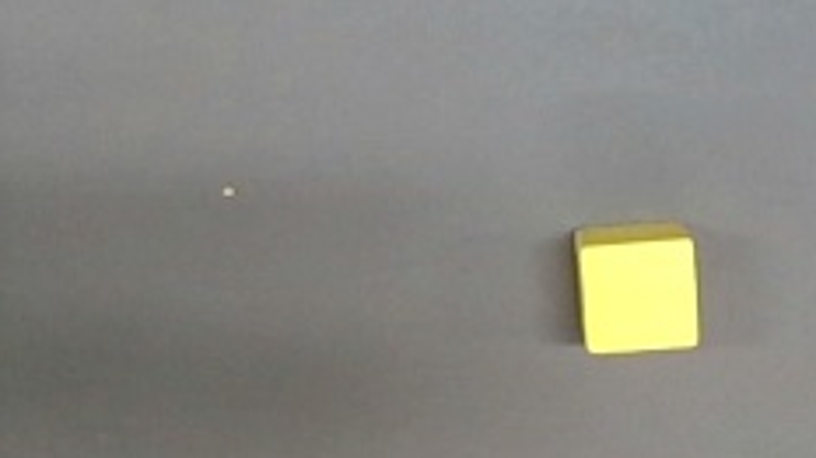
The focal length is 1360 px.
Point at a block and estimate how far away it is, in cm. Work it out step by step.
Location: (639, 291)
Opposite edges: (633, 226), (642, 352)
Span in the image = sqrt((642 - 633)^2 + (352 - 226)^2) = 126 px
Real span ≈ 5.6 cm
Distance from the camera = focal length * real span / span in the image = 1360 * 5.6 / 126 = 60.4 cm
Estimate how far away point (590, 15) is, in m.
0.630
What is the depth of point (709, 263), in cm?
64.3
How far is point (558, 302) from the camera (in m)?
0.646
